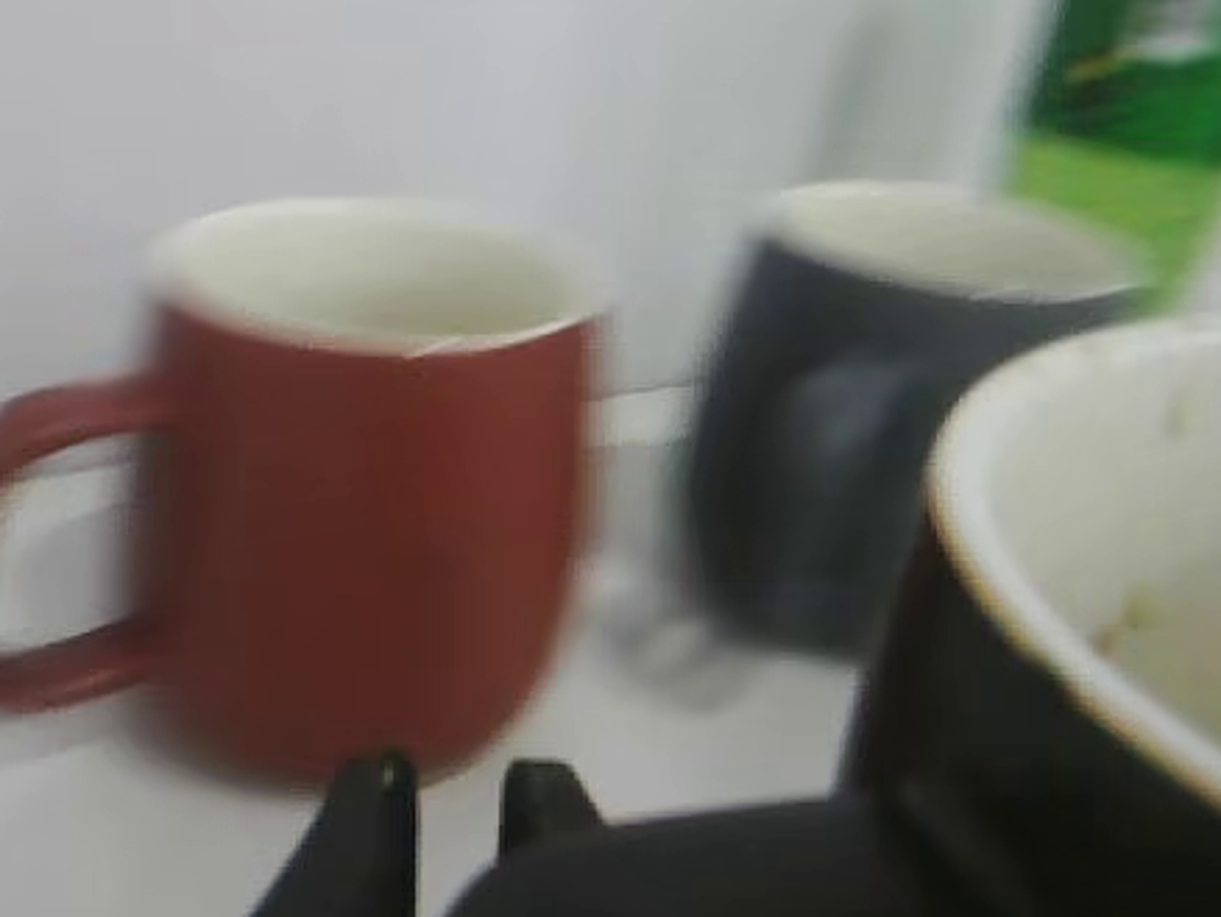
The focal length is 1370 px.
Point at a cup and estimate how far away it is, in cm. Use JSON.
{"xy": [358, 514], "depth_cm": 21.5}
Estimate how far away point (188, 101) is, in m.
0.319
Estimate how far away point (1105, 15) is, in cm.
33.1
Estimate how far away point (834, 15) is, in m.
0.401
